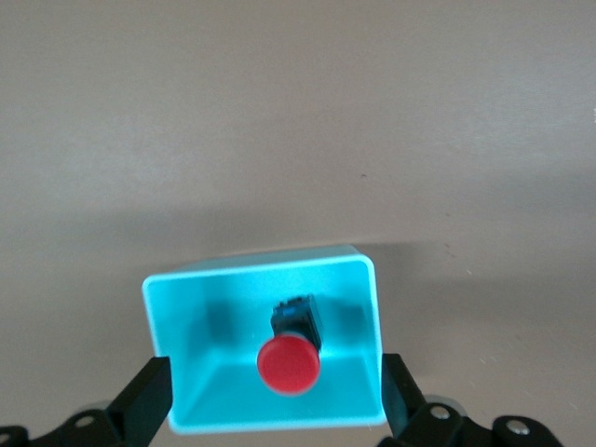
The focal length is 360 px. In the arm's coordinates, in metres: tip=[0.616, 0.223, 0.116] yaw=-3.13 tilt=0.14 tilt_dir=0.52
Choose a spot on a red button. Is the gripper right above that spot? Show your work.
Red button: at (289, 363)
Where the gripper would land: (306, 282)
Offset right in the picture ≈ -0.003 m
Offset up in the picture ≈ -0.026 m
Picture right, in the arm's axes = (cos(yaw), sin(yaw)) = (cos(-3.13), sin(-3.13)) = (-1.000, -0.012)
Picture up, in the arm's axes = (-sin(yaw), cos(yaw)) = (0.012, -1.000)
Move = offset right × picture right + offset up × picture up = -0.003 × (-1.000, -0.012) + (-0.026) × (0.012, -1.000) = (0.003, 0.026) m
Target = tip + move = (0.616, 0.223) + (0.003, 0.026) = (0.619, 0.249) m
Length of the move = √(0.003² + 0.026²) = 0.026 m
Lined up (within 0.02 m)? 0.026 ≥ 0.02, so no
